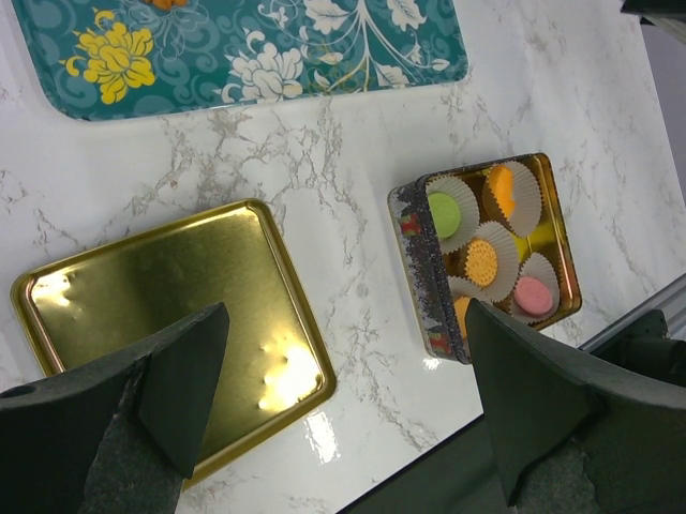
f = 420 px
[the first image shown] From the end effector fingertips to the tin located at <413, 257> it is 24.4 cm.
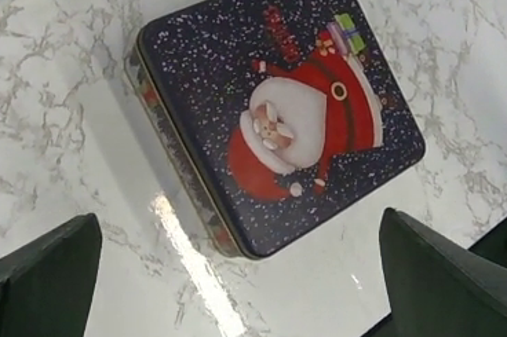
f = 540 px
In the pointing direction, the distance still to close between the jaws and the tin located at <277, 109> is 17.6 cm.
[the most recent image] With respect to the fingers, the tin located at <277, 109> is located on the right.
